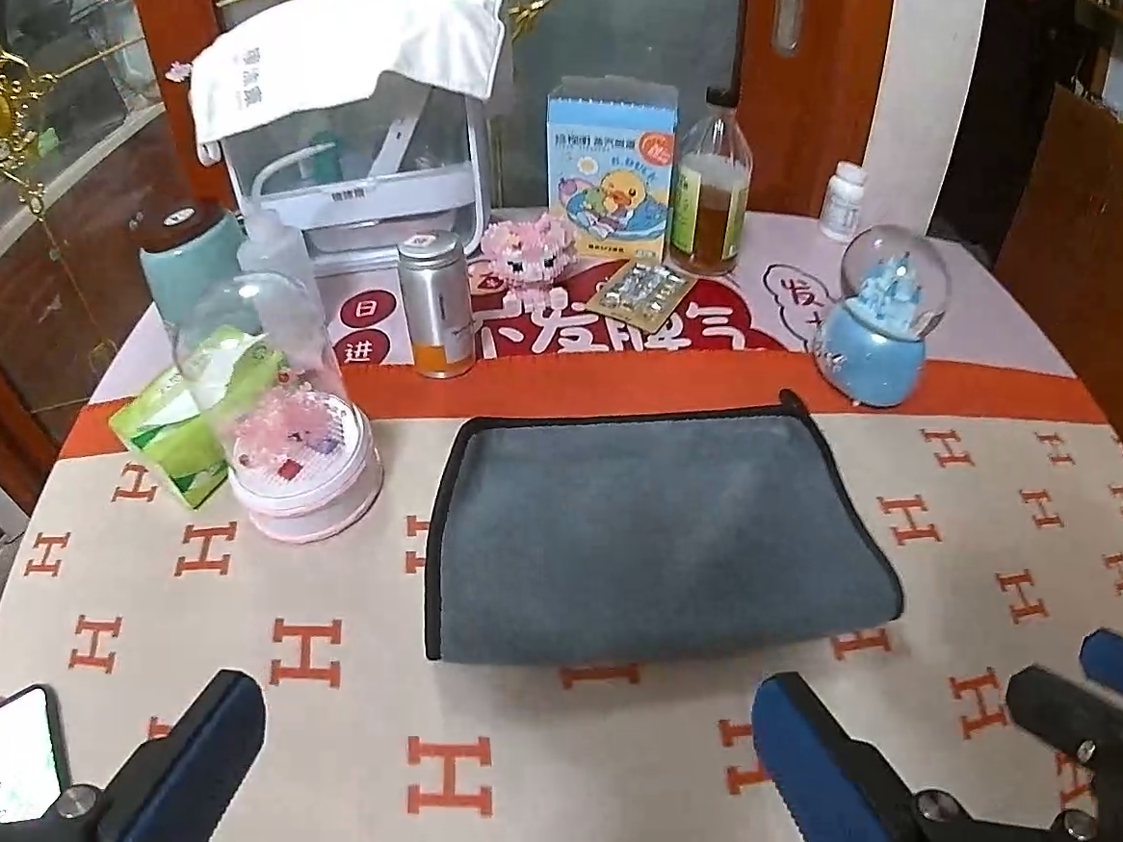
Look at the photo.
Let's figure out how wide the silver can is. (Unit: cm) Reply in plain English. -> About 5.1cm across.
When you look at this photo, can you tell me which of the two, the towel located at (315, 51) or the phone located at (26, 759), is positioned farther away from the camera that took it? Reply in plain English. -> The towel.
Please tell me the depth of the silver can as seen from the camera. (Unit: cm) Reply in plain English. -> Roughly 40.4cm.
